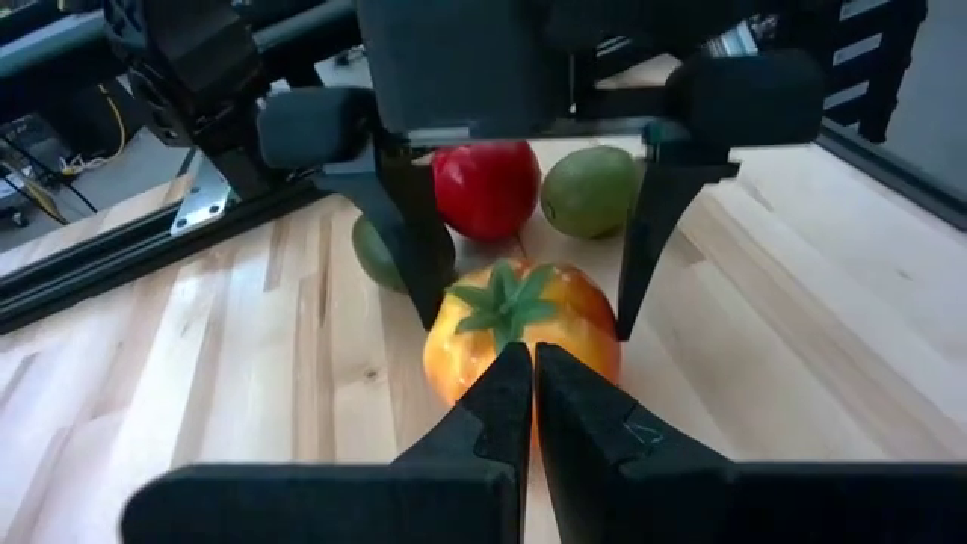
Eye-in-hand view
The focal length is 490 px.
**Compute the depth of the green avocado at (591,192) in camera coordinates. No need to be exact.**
26 centimeters

